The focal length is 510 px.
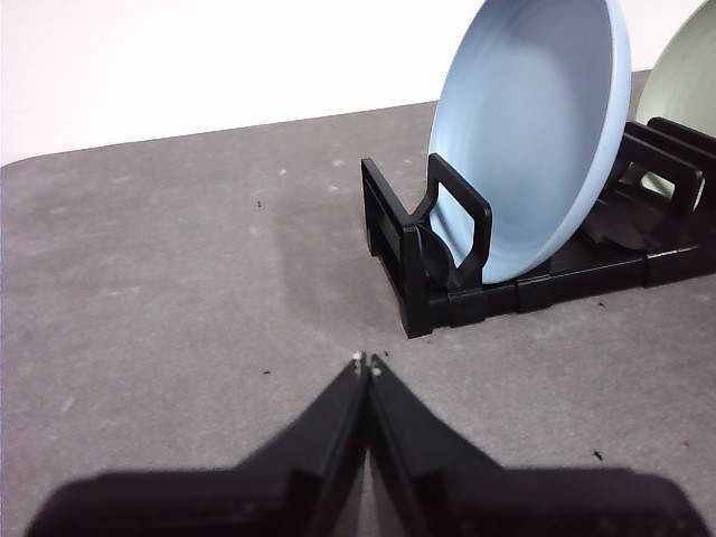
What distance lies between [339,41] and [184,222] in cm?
38.4

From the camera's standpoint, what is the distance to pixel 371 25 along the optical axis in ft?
2.352

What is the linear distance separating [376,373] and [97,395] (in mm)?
248

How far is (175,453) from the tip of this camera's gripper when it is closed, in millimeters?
177

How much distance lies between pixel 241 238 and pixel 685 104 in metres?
0.392

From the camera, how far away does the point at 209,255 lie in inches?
16.96

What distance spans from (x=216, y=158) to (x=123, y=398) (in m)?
0.406

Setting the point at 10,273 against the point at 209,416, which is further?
the point at 10,273

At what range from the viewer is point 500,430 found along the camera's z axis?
25.9 centimetres

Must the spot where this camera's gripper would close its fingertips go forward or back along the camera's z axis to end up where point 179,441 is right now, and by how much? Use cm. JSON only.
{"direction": "forward", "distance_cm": 13.6}

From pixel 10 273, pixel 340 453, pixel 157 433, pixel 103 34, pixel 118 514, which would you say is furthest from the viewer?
pixel 103 34

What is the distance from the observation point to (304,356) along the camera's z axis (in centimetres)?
31.8

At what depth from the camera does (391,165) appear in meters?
0.576

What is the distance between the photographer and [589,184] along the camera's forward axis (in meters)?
0.257

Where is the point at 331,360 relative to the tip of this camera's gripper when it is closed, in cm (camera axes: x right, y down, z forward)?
(-2.1, 2.9, 17.9)

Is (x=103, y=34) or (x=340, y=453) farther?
(x=103, y=34)

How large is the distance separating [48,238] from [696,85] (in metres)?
0.584

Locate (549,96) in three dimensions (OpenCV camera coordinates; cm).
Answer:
(11.6, -11.0, 32.4)

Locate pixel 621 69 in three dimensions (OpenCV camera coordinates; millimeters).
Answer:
(121, -95, 243)

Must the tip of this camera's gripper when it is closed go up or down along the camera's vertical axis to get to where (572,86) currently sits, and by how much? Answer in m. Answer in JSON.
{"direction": "up", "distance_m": 0.135}

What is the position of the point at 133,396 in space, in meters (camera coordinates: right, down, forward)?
(-0.136, 0.074, 0.298)

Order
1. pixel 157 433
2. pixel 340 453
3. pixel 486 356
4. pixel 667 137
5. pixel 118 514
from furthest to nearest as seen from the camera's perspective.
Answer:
1. pixel 667 137
2. pixel 486 356
3. pixel 157 433
4. pixel 340 453
5. pixel 118 514

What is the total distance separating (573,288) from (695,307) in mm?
75

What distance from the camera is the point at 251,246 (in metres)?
0.439

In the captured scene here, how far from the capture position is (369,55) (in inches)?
29.05

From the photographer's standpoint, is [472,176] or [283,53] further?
[283,53]

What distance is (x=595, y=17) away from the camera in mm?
268
